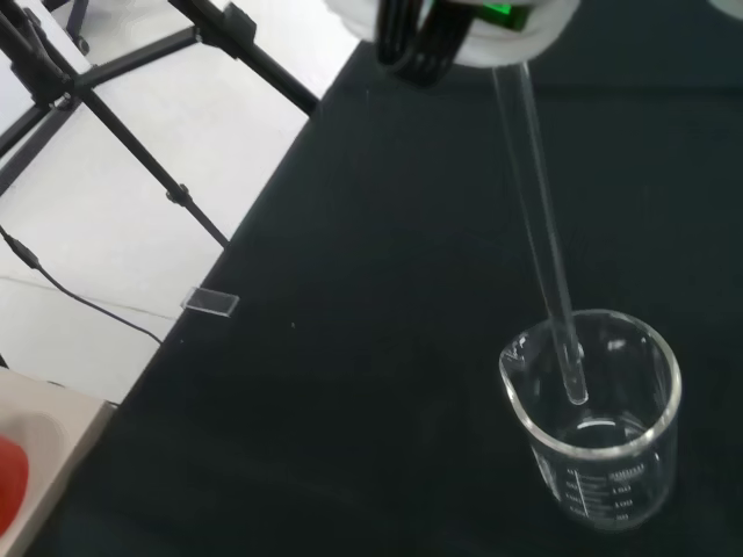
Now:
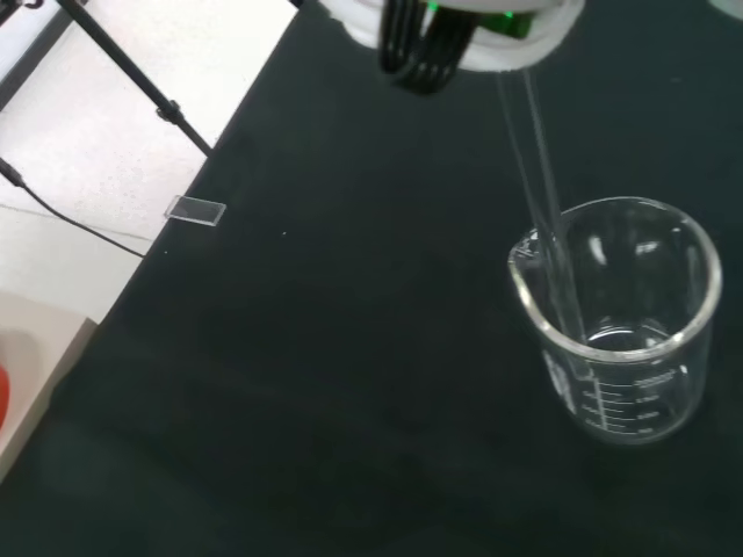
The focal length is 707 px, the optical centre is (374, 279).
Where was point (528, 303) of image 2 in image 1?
[514, 401]
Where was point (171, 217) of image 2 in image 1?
[187, 307]
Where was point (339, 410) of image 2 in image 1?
[343, 494]
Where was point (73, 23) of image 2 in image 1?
[82, 105]
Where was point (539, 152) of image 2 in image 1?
[525, 254]
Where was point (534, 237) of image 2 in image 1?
[522, 341]
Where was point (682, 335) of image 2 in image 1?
[652, 432]
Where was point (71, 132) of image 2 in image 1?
[77, 208]
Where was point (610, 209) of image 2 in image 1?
[585, 319]
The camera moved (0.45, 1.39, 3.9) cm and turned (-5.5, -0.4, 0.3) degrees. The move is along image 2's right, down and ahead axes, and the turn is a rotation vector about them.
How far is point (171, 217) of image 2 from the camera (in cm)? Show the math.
Match in image 1: (187, 307)
Lens distortion: small
Without the rotation = (187, 307) rotated by (5.5, 0.4, -0.3) degrees = (192, 240)
Shift in y = 240 - 217 = 23 px
Pixels from centre = 240 - 279 = -39 px
Depth = (focal length · move down - pixels from centre · move ahead) / shift = (707 · 1.39 - (-39) · 3.9) / 23 = (982.73 - (-152.1)) / 23 = 1134.83 / 23 = 49.3 cm
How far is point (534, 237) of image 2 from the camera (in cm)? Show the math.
Match in image 1: (522, 341)
Lens distortion: small
Without the rotation = (522, 341) rotated by (5.5, 0.4, -0.3) degrees = (527, 272)
Shift in y = 272 - 237 = 35 px
Pixels from centre = 272 - 279 = -7 px
Depth = (focal length · move down - pixels from centre · move ahead) / shift = (707 · 1.39 - (-7) · 3.9) / 35 = (982.73 - (-27.3)) / 35 = 1010.03 / 35 = 28.9 cm
